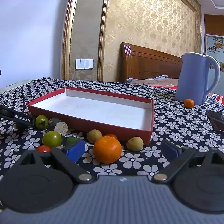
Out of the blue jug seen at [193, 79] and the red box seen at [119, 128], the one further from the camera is the blue jug.
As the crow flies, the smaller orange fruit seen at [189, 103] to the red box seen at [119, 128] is 14 inches.
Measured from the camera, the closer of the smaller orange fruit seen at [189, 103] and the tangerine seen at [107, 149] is the tangerine.
